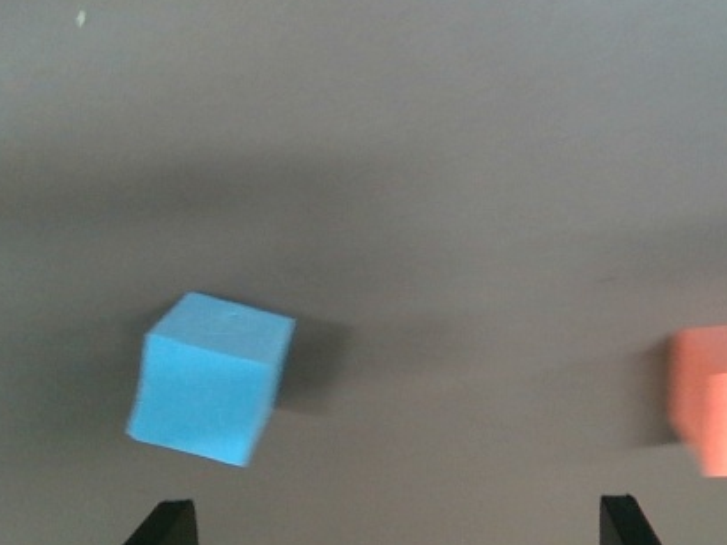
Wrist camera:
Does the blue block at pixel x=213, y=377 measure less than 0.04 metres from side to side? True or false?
false
